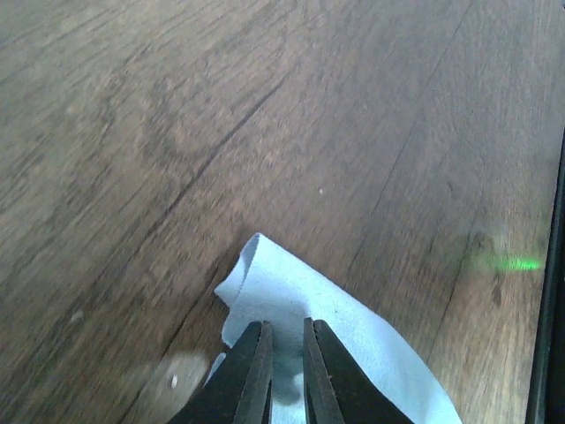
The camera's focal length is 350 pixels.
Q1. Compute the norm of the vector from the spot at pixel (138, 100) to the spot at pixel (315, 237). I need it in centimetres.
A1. 6.7 cm

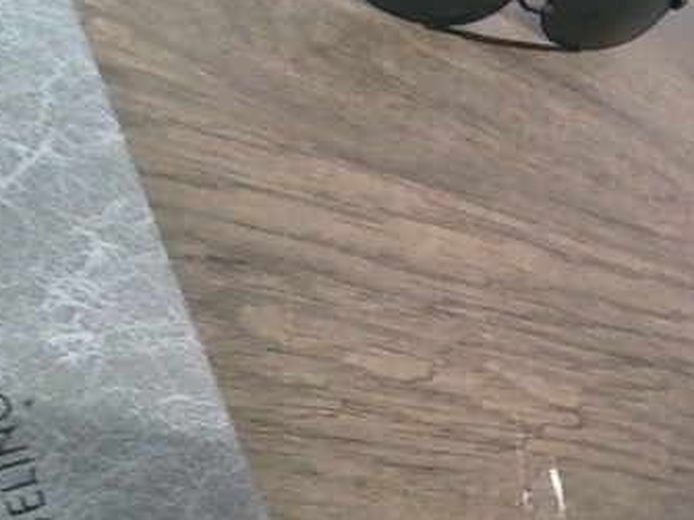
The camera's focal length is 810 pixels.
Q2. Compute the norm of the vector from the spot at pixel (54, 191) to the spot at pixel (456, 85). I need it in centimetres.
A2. 14.2 cm

